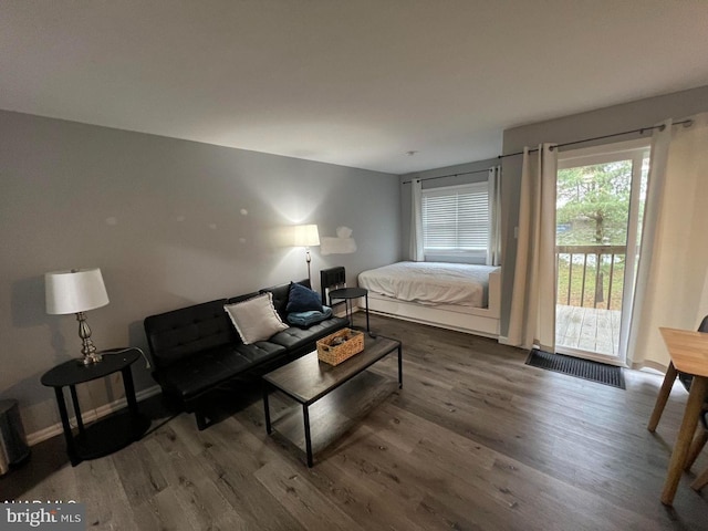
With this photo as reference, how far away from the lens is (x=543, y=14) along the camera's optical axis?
1.26 meters

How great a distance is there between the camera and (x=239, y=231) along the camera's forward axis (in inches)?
123

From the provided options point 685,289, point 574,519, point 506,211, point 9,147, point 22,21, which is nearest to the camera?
point 22,21

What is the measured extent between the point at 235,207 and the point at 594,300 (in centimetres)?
401

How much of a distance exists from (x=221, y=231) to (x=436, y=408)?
2.68 meters

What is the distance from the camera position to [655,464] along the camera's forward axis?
1609 mm

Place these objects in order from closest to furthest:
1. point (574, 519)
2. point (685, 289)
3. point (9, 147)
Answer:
point (574, 519)
point (9, 147)
point (685, 289)

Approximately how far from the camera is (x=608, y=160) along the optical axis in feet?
8.30

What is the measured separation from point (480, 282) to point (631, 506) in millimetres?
2327

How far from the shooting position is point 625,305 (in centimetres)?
257

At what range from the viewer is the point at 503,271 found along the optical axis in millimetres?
3189

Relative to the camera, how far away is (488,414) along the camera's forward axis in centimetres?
210

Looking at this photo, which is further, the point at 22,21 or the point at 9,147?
the point at 9,147

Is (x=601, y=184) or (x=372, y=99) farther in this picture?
(x=601, y=184)

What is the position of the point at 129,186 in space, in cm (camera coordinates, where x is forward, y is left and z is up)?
(235, 191, 68)

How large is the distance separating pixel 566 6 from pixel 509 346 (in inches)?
118

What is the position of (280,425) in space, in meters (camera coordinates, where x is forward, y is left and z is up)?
(2.09, 0.56, -1.21)

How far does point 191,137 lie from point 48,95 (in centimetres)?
101

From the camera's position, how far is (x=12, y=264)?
189 cm

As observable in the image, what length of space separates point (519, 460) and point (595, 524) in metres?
0.40

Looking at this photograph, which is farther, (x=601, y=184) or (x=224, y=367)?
(x=601, y=184)

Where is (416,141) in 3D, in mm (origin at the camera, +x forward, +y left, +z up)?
(3178, -721, 1436)

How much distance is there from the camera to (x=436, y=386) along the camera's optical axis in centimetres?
248
